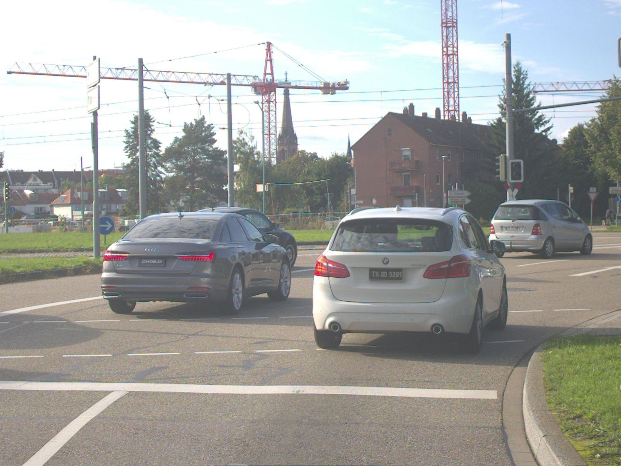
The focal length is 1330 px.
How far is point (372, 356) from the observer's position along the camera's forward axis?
1393 centimetres

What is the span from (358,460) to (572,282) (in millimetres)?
18208

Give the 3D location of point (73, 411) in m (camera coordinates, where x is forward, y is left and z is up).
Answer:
(10.05, 1.80, -1.34)

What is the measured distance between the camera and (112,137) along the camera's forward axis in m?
32.2

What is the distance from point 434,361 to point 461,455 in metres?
5.05

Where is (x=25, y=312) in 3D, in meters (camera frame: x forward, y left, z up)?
(19.07, 4.09, -1.13)

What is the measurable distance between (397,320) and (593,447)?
17.7 feet

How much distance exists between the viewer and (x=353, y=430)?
9.35 m

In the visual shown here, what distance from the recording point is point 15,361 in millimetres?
13276

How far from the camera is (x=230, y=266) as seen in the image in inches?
705

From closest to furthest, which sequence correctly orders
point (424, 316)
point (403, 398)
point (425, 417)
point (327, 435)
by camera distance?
point (327, 435) → point (425, 417) → point (403, 398) → point (424, 316)

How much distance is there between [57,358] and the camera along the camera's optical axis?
535 inches

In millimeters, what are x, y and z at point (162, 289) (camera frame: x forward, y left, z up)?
(17698, 1975, -744)

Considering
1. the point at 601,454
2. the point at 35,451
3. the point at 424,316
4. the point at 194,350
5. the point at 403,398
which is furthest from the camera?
the point at 194,350

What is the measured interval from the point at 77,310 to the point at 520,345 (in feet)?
23.7

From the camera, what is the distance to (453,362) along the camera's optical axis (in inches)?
535

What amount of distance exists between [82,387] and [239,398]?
1.44 meters

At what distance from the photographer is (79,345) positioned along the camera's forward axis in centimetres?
1483

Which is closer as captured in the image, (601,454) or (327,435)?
(601,454)

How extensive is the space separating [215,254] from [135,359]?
14.1 ft

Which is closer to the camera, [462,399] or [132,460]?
[132,460]

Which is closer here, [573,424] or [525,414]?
[573,424]

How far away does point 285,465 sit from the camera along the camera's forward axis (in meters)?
8.08
